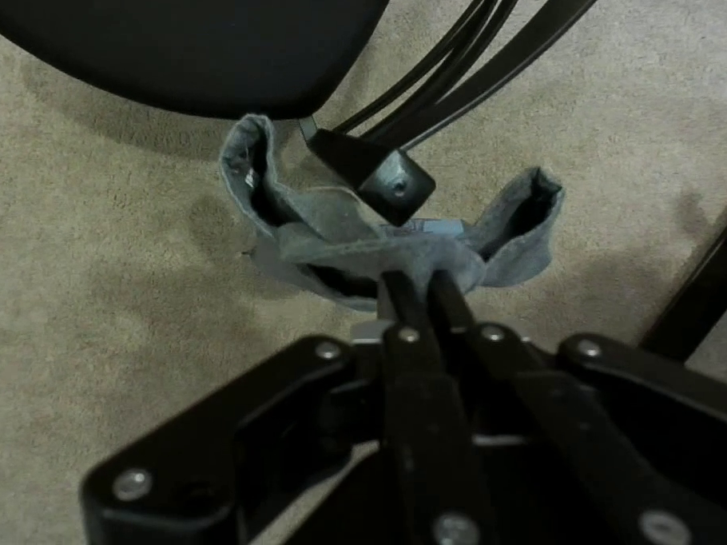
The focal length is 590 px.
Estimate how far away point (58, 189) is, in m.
1.164
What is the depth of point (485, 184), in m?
1.095
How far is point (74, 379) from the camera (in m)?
1.210
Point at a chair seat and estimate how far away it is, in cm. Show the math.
Pixel: (210, 42)
Endpoints: (15, 43), (365, 43)
Span in the image = 365 - 15 = 350 px
Physical span: about 40.1 cm
Distance from the camera = focal length * physical span / span in the image = 590 * 40.1 / 350 = 67.6 cm
